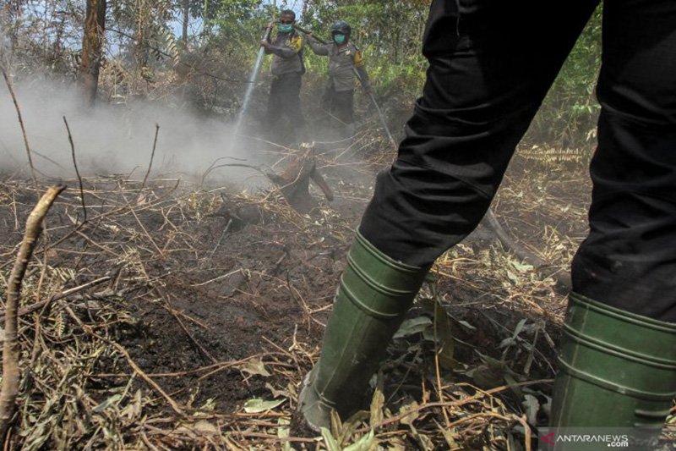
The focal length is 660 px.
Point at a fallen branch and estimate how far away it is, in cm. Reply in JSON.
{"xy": [526, 253], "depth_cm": 258.1}
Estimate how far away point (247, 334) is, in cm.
182.1
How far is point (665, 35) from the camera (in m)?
1.347
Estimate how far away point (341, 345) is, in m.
1.536
